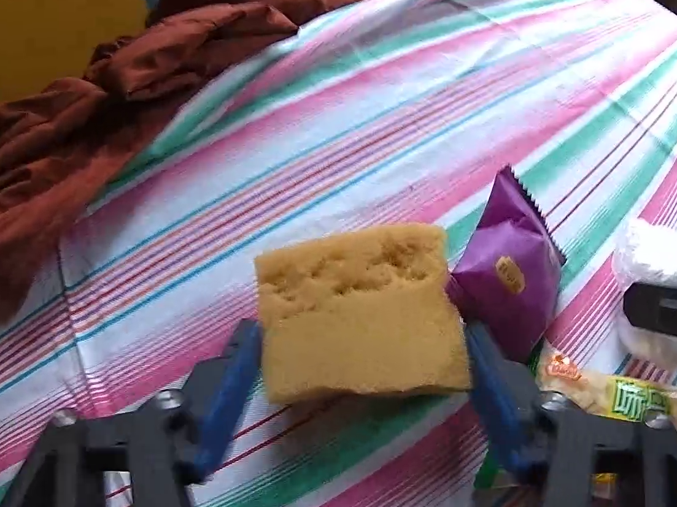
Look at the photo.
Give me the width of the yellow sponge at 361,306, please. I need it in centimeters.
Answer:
Close to 6.3 cm.
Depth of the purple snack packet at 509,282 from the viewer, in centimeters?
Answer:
The purple snack packet at 509,282 sits about 11.6 cm away.
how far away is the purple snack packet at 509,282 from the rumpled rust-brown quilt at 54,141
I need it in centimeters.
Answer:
Estimated: 23.7 cm.
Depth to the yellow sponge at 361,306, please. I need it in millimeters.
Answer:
I'd say 117 mm.
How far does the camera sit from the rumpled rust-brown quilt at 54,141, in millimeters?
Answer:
160 mm or so.
